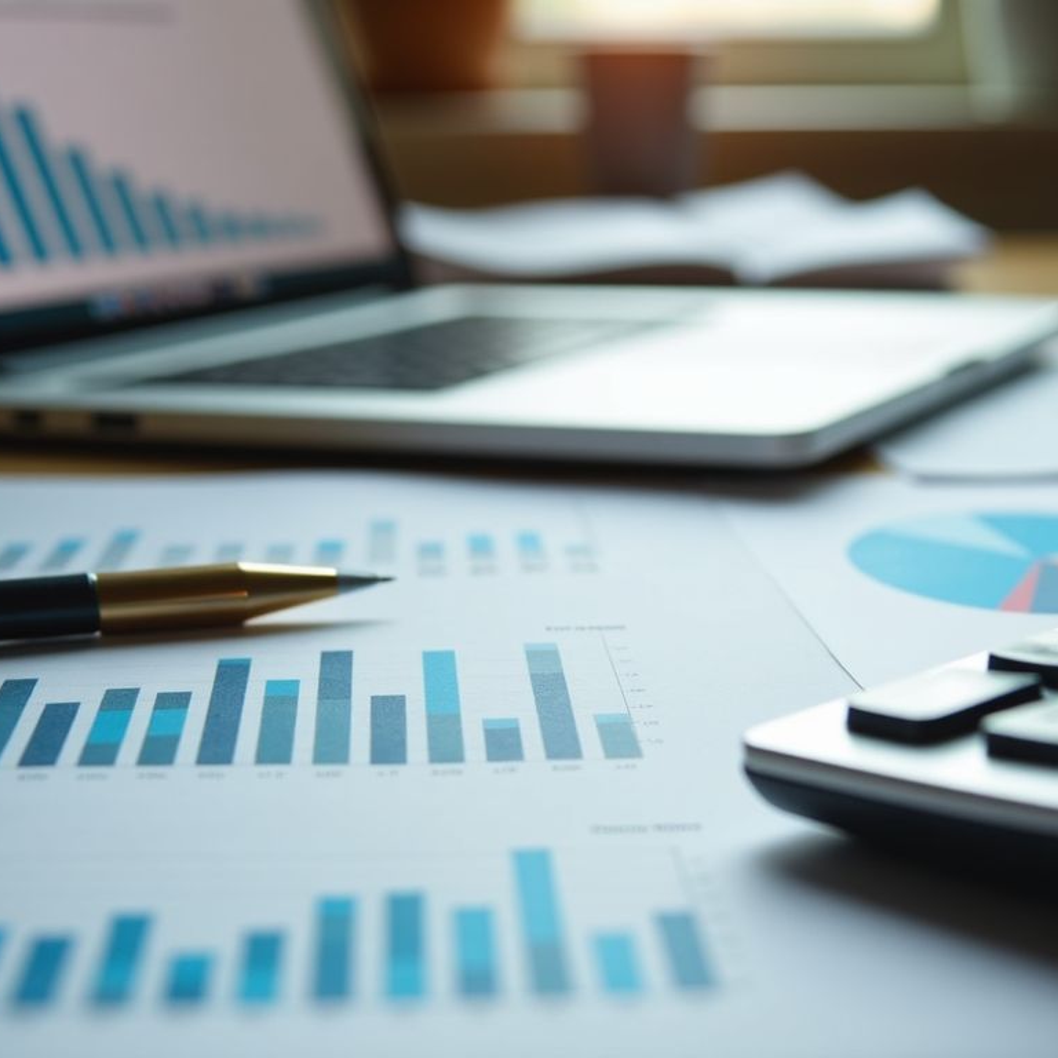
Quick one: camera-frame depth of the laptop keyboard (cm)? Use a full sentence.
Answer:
In camera coordinates, the laptop keyboard has a depth of 105.3 centimeters.
